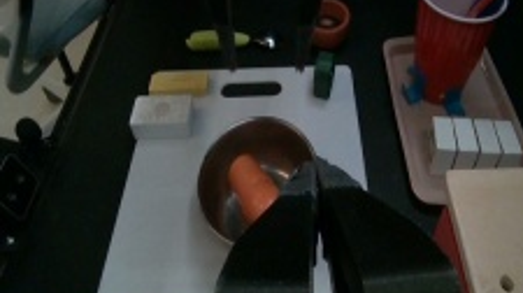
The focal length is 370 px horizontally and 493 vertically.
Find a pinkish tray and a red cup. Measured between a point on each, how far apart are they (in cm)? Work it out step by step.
Pinkish tray: at (484, 94), depth ≈ 48.2 cm
Red cup: at (449, 45), depth ≈ 40.8 cm
Difference across the image ≈ 8.5 cm
Depth difference = 48.2 − 40.8 = 7.4 cm
Distance = √(difference across the image² + depth difference²) = √(8.5² + 7.4²) = 11.3 cm
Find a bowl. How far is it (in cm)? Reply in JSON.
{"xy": [280, 147], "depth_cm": 40.2}
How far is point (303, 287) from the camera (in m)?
0.074
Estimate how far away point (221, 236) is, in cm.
33.1
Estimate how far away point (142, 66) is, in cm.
51.9
